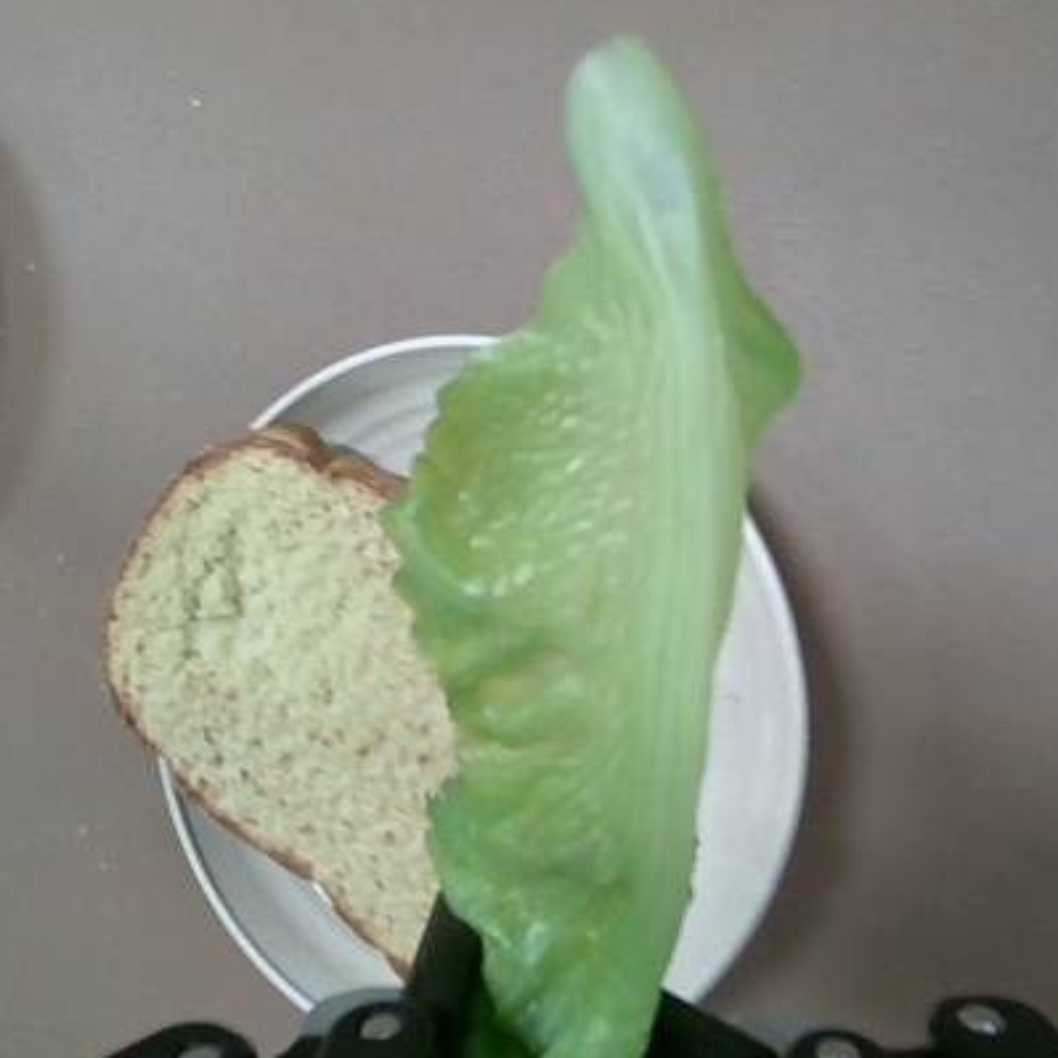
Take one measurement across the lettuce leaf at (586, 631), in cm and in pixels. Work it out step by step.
Real size ≈ 4.0 cm
Endpoints: (406, 603), (717, 652)
Apparent size = √((717 - 406)² + (652 - 603)²) = 315 px
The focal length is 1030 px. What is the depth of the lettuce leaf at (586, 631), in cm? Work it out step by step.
Distance from the camera = focal length · real size / apparent size = 1030 · 4.0 / 315 = 13.1 cm
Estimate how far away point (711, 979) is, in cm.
24.7
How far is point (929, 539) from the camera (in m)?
0.252
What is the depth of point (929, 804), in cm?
25.2
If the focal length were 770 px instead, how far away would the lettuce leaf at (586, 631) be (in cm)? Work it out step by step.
Distance from the camera = focal length · real size / apparent size = 770 · 4.0 / 315 = 9.8 cm
